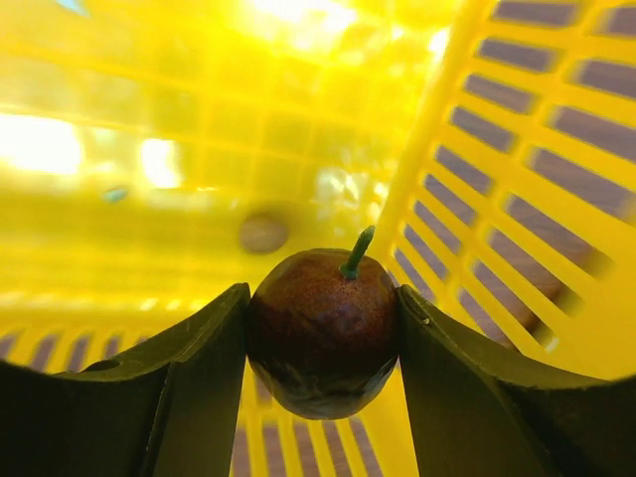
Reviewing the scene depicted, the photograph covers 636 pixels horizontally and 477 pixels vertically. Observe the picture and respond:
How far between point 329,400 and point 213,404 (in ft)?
0.136

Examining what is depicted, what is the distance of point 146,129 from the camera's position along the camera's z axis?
0.552 feet

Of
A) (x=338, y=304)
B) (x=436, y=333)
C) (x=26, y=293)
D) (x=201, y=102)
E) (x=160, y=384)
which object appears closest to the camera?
(x=160, y=384)

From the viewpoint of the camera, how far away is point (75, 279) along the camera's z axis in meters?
0.196

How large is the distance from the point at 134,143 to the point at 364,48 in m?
0.110

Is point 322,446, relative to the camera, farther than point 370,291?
Yes

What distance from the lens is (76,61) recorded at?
0.489ft

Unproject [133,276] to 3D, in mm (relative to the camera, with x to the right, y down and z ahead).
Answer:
(-100, 17, 203)

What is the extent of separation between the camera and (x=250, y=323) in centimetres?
13.0

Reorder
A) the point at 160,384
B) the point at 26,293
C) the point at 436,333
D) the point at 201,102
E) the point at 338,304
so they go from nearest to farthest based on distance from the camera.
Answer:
1. the point at 160,384
2. the point at 436,333
3. the point at 338,304
4. the point at 201,102
5. the point at 26,293

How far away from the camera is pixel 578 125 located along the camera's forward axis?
0.752ft

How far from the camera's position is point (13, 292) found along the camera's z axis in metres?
0.190

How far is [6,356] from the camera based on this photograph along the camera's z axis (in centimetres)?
17.5

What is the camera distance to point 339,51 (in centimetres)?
17.1

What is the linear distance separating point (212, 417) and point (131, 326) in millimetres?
135

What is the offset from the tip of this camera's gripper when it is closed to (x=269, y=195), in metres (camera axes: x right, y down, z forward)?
(-0.027, -0.043, 0.050)

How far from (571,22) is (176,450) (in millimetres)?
176

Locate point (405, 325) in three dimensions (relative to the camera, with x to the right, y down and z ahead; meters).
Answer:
(0.025, 0.025, 0.123)

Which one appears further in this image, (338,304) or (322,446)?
(322,446)

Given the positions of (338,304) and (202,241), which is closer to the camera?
(338,304)

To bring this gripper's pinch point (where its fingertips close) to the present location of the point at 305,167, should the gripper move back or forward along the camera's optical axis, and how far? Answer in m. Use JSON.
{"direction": "forward", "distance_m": 0.047}

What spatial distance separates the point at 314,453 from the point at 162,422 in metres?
0.137

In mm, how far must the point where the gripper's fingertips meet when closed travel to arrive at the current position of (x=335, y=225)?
75

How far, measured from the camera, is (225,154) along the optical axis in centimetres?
18.3

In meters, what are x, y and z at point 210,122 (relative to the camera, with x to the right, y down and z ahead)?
(-0.052, -0.054, 0.174)

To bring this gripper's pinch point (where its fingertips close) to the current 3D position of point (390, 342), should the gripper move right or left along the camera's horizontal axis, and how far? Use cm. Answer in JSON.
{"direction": "right", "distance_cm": 2.2}
